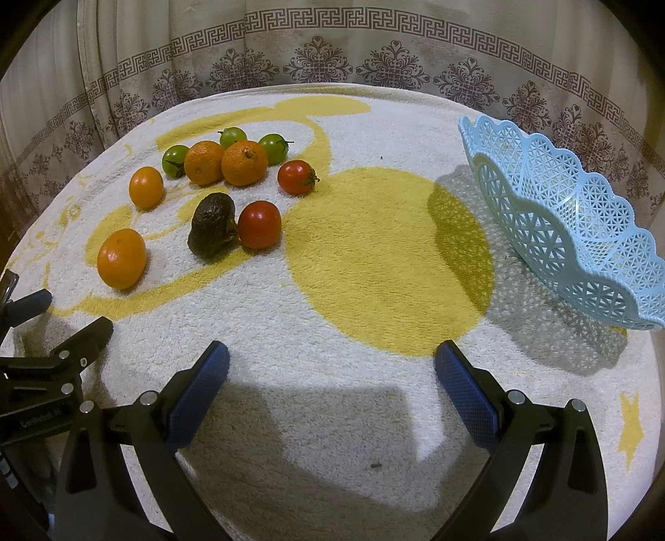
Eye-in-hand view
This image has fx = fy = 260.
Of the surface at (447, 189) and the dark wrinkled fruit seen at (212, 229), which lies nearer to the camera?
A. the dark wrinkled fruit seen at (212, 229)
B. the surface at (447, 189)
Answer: A. the dark wrinkled fruit seen at (212, 229)
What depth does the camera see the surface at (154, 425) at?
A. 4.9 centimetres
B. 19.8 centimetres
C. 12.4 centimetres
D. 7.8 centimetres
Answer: A. 4.9 centimetres
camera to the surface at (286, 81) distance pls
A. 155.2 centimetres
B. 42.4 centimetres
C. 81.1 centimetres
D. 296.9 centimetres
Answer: B. 42.4 centimetres
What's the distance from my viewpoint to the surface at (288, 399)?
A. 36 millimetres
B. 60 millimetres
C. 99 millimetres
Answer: C. 99 millimetres
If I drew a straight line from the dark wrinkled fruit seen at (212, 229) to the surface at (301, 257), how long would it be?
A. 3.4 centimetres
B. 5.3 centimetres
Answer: B. 5.3 centimetres
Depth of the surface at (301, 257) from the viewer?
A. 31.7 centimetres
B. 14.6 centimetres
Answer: B. 14.6 centimetres
